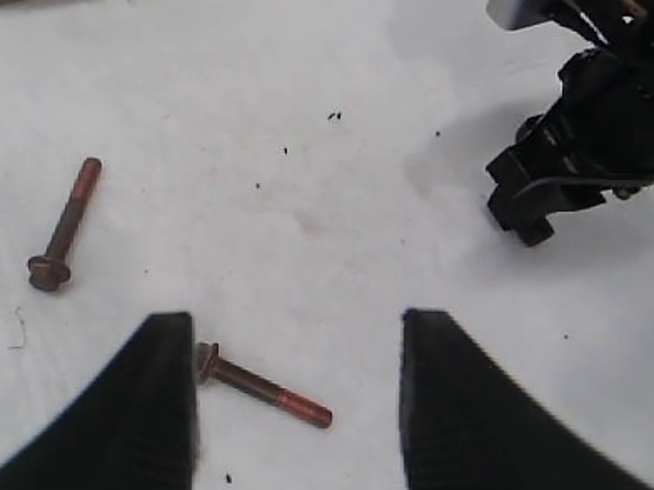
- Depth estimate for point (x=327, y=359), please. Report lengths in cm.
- 42.7cm
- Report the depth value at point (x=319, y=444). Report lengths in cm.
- 40.7cm
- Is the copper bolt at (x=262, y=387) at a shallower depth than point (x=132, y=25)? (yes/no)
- yes
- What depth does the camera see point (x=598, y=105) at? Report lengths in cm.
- 40.2cm
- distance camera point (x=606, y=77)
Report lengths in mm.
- 392mm
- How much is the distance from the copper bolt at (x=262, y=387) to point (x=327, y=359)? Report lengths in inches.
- 1.6in
